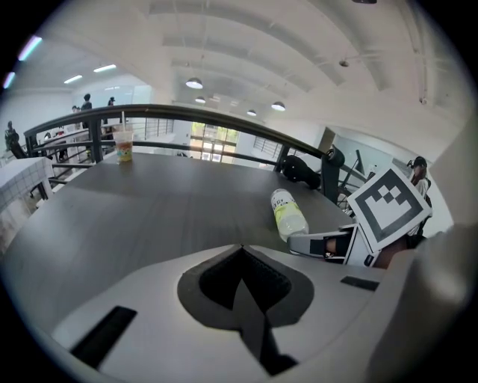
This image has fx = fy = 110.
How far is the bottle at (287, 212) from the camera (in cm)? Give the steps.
Actual size: about 6.1 cm
Opposite edges: (274, 218), (299, 208)
Size in the image = sqrt((299 - 274)^2 + (218 - 208)^2) = 27 px
Depth = focal length * actual size / size in the image = 110 * 6.1 / 27 = 24.9 cm
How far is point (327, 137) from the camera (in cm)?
384.1
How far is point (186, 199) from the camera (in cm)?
27.4
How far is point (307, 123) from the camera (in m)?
3.85
